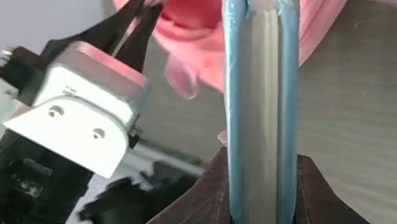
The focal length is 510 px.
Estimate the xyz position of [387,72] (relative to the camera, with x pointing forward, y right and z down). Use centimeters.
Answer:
(38.0, 14.9, -3.1)

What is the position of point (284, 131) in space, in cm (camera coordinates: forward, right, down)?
(8.7, 1.5, 0.3)

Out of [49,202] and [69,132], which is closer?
[69,132]

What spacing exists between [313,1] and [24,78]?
0.189 m

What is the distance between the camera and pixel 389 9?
367mm

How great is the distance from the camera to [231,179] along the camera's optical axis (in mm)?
91

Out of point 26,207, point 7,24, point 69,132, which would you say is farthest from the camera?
point 7,24

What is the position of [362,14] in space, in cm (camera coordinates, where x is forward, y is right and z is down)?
(39.0, 13.2, -7.8)

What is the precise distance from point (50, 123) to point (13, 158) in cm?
7.6

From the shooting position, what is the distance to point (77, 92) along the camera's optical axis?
0.227 meters

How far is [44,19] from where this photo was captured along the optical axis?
0.849 metres

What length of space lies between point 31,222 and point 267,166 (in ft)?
0.789

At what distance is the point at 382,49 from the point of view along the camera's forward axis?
0.380 m

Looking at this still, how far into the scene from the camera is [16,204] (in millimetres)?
296

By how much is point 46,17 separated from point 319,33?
0.604 metres

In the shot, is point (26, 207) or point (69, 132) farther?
point (26, 207)

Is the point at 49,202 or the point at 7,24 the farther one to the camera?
the point at 7,24

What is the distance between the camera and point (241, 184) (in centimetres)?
9.0

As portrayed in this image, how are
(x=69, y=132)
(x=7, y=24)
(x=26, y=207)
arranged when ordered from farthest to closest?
(x=7, y=24) > (x=26, y=207) > (x=69, y=132)

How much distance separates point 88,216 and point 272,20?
1.755 ft

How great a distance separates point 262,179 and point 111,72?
16.1 cm

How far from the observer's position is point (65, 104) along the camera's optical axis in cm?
22.7

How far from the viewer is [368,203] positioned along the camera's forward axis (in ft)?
1.394
